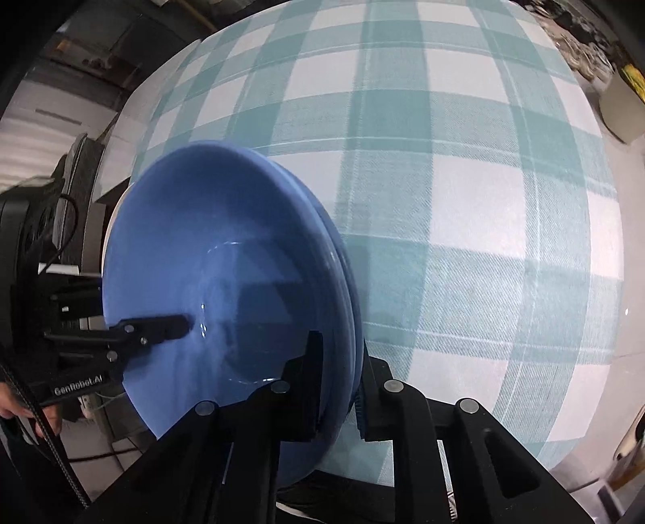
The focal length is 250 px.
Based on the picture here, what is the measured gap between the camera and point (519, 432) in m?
0.133

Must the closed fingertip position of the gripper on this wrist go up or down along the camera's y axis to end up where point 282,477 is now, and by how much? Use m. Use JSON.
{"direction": "down", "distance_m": 0.059}

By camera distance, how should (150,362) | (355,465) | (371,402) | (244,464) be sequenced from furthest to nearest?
(355,465), (150,362), (371,402), (244,464)

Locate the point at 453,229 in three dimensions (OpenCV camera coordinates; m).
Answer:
(0.085, -0.035, 0.160)

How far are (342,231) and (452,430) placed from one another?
0.500 feet

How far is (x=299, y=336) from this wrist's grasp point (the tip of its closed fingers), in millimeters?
31

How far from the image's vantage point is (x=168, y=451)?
4.6 cm

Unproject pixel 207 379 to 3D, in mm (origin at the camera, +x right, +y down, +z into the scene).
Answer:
(-95, 75, 157)

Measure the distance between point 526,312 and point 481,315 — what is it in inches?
1.51

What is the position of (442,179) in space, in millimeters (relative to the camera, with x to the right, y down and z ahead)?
(81, -74, 162)

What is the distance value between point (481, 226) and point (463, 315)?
6.5cm

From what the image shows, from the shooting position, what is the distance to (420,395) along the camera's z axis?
70mm

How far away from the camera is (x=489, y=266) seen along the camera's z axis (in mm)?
150

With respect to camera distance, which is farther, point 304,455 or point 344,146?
point 344,146

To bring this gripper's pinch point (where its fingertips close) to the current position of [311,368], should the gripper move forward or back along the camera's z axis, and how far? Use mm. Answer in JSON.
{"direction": "back", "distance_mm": 41}

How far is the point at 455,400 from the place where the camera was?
0.155 metres

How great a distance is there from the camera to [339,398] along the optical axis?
81 mm

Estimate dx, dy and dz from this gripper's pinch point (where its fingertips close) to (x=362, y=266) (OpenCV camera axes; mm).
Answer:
(19, -46, 51)

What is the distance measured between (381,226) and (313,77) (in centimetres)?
18.7

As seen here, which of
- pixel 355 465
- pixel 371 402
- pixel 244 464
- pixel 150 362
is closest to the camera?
pixel 244 464

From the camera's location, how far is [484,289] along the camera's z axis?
0.152 m

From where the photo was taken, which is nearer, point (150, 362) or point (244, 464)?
point (244, 464)

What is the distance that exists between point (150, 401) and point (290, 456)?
11.7 centimetres

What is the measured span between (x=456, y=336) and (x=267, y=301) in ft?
0.436

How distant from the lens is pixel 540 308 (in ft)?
0.444

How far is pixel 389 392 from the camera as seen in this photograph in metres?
0.073

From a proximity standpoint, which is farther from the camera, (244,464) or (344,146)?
(344,146)
